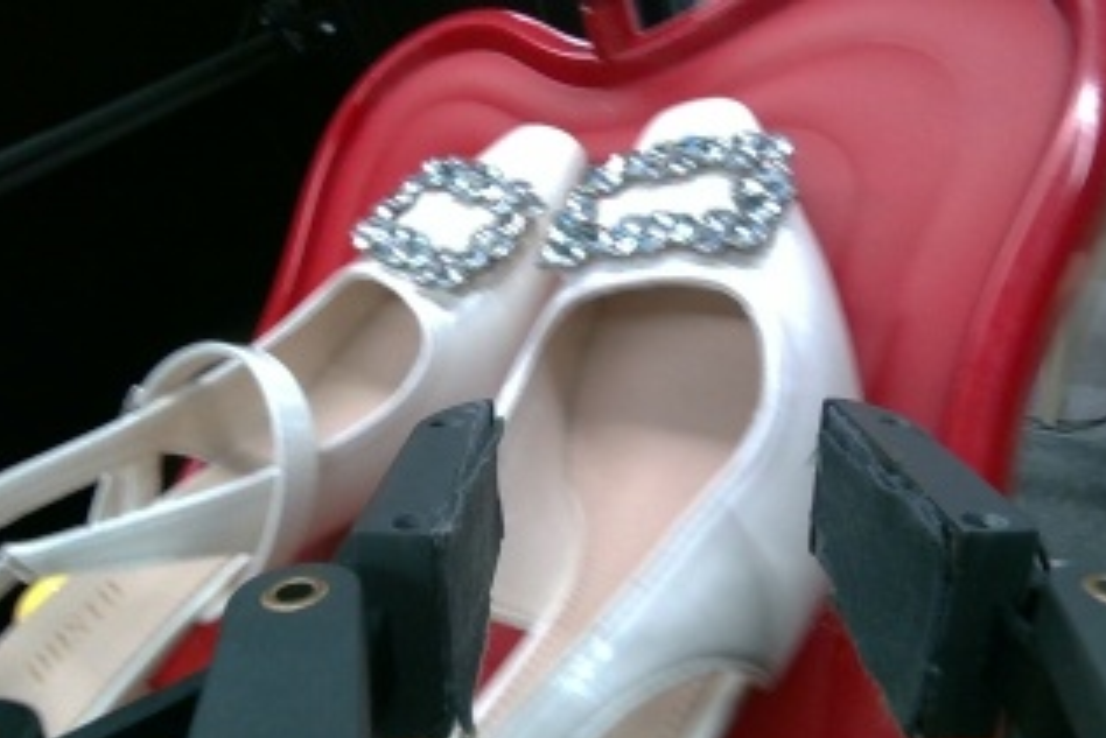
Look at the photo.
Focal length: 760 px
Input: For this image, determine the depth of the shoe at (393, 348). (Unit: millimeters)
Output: Estimated at 237 mm.
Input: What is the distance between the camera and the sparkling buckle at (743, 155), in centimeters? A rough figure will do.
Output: Estimated at 18 cm.
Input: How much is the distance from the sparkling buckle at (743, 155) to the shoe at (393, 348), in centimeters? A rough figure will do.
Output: approx 12 cm
